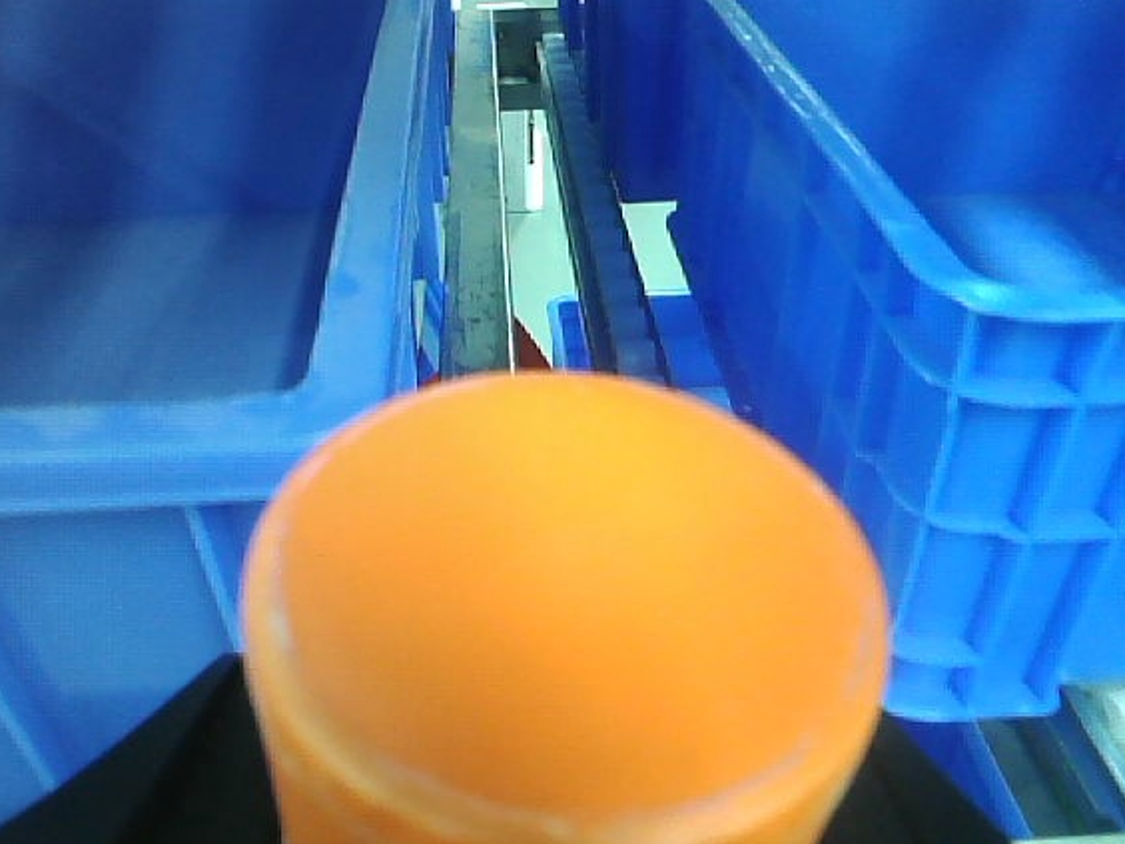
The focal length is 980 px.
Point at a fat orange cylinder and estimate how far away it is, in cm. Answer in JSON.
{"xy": [567, 599], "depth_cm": 7.3}
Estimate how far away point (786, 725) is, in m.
0.07
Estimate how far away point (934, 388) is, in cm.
27.3
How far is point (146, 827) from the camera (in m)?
0.08
